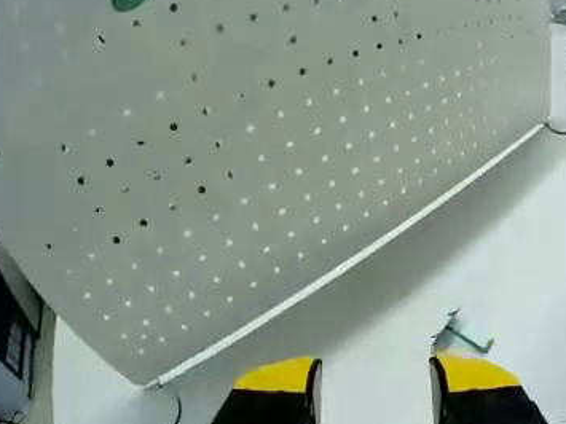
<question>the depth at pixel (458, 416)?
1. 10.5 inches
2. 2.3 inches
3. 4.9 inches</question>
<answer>2</answer>
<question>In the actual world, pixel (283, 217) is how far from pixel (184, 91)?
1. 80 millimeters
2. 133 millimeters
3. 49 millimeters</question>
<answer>2</answer>
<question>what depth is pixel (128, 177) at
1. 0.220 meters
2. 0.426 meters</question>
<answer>1</answer>
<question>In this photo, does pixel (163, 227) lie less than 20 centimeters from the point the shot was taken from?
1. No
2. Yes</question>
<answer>1</answer>
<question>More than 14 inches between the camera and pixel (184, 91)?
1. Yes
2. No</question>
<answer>2</answer>
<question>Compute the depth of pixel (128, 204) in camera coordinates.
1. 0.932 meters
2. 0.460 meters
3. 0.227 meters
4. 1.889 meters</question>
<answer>3</answer>
